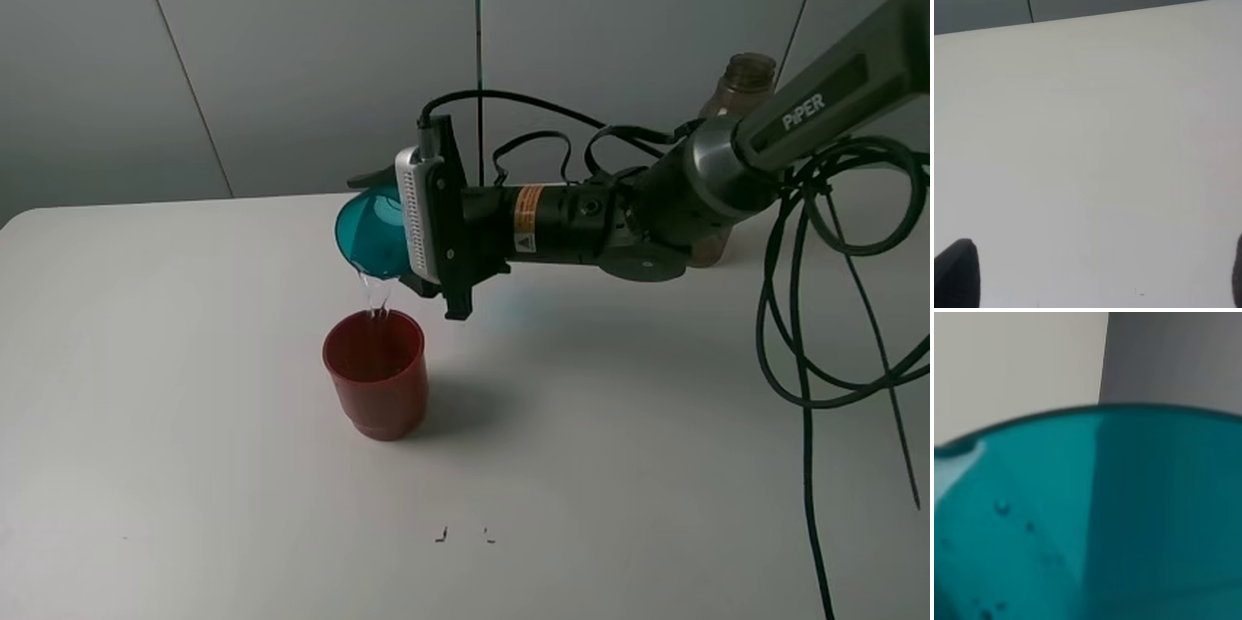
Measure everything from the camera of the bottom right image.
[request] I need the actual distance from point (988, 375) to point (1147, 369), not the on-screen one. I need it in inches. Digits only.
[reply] 11.2
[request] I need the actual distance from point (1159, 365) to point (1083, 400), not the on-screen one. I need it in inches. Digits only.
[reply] 6.1
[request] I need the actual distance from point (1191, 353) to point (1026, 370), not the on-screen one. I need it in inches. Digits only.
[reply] 9.4
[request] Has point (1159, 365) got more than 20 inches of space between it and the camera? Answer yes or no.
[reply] yes
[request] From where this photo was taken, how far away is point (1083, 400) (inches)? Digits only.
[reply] 19.8
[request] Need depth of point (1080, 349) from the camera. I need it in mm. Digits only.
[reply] 517
